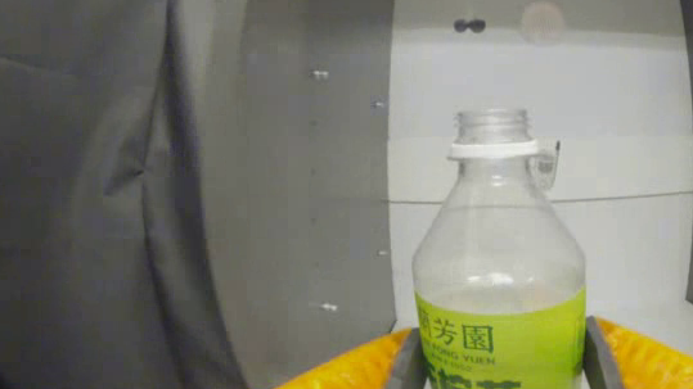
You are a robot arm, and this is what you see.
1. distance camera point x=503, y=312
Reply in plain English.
The depth is 0.106 m.
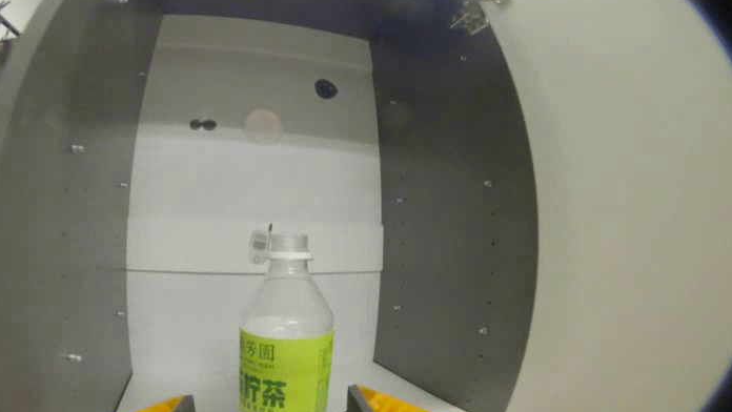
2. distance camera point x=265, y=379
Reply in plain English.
The depth is 0.178 m.
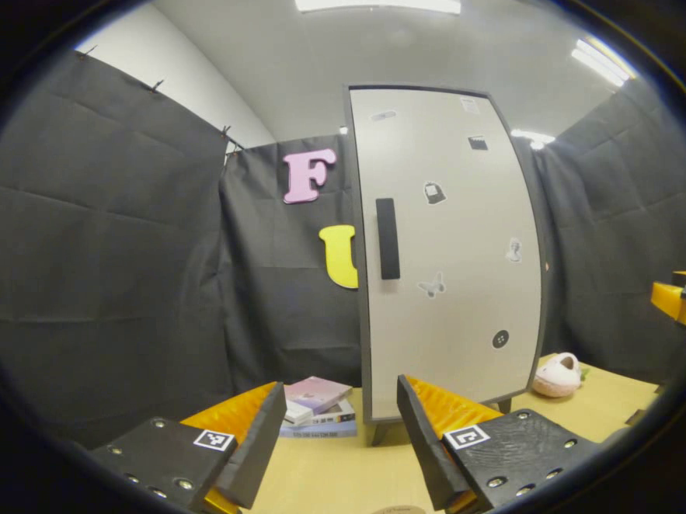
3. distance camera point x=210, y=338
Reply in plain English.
The depth is 0.953 m.
